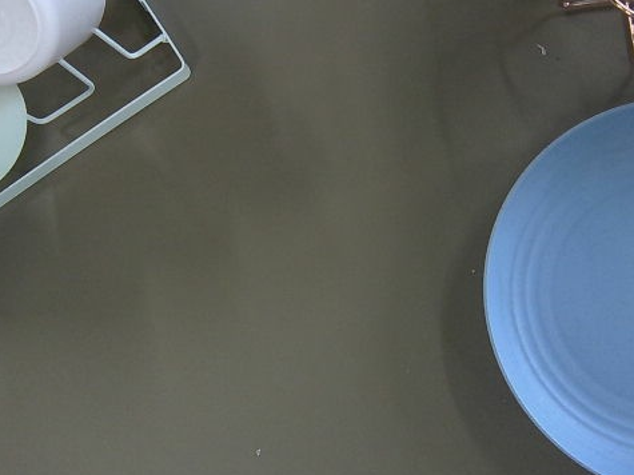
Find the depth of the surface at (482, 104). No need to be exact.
0.40 metres

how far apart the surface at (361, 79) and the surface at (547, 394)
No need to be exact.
0.23 metres

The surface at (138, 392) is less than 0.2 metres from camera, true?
no

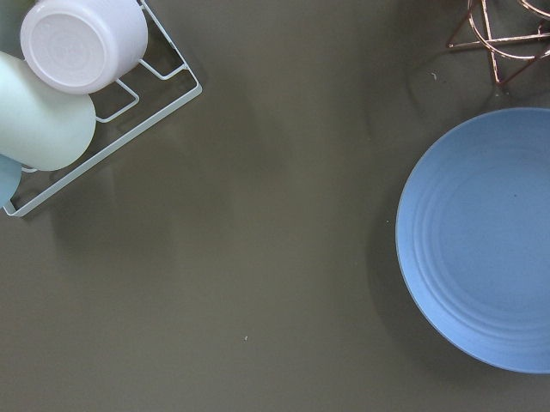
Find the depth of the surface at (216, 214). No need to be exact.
0.39 metres

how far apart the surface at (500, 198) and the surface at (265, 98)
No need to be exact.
0.24 metres

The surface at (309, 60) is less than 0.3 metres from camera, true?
no

